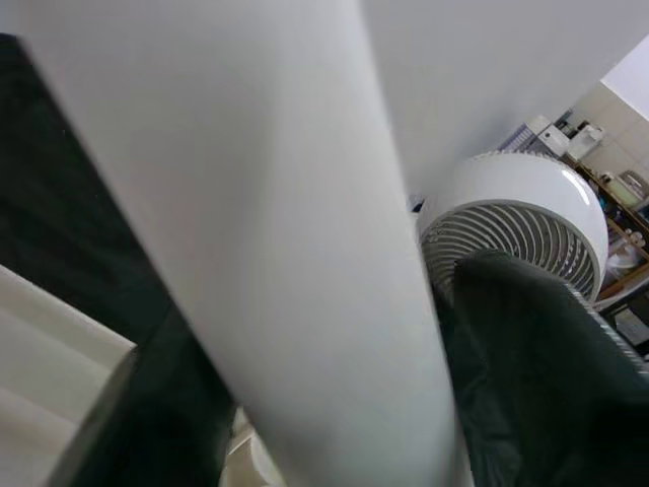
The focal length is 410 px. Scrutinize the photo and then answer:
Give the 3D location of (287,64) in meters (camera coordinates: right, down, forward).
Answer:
(-0.005, -0.023, 0.053)

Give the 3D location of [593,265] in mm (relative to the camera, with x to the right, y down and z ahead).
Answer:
(342, 29, 528)

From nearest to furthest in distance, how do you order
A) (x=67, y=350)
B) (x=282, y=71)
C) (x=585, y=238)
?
(x=282, y=71)
(x=67, y=350)
(x=585, y=238)

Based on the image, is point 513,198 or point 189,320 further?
point 513,198

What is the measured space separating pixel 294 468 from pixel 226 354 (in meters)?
0.025

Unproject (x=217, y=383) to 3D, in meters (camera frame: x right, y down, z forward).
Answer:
(-0.017, 0.021, 0.063)

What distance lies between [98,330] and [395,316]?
0.236 m

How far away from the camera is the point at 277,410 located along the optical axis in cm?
6.1

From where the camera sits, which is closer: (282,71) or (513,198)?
(282,71)

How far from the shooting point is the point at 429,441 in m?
0.065

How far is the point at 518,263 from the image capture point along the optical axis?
0.258 feet

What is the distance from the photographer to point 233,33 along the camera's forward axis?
50mm

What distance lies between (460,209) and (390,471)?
22.55 inches

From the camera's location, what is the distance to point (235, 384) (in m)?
0.062

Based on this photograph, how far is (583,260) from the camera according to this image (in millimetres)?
533

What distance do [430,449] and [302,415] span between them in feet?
0.072

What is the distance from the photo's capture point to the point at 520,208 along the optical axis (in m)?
0.548

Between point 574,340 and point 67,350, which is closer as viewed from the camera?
point 574,340

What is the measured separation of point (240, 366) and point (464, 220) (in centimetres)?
58.7

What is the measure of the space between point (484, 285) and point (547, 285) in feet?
0.050

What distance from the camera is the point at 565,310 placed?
63 mm

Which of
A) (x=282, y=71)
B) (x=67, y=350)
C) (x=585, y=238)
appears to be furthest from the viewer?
(x=585, y=238)

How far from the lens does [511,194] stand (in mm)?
558
